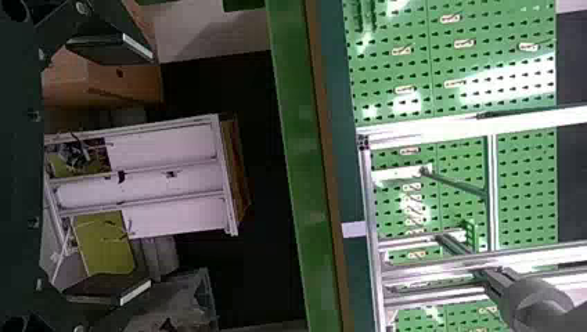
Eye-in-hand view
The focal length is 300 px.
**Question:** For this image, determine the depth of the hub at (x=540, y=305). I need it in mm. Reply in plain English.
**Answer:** From where the picture was taken, the hub at (x=540, y=305) is about 321 mm away.

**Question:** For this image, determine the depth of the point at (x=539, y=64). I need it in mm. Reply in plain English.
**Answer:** From where the picture was taken, the point at (x=539, y=64) is about 1180 mm away.

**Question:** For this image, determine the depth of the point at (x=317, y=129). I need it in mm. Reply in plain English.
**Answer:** From where the picture was taken, the point at (x=317, y=129) is about 482 mm away.

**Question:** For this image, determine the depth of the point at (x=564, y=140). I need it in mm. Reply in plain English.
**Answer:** From where the picture was taken, the point at (x=564, y=140) is about 1272 mm away.

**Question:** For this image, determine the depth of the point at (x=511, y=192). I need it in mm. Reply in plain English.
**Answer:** From where the picture was taken, the point at (x=511, y=192) is about 1245 mm away.

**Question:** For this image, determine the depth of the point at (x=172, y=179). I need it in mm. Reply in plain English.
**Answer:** From where the picture was taken, the point at (x=172, y=179) is about 877 mm away.

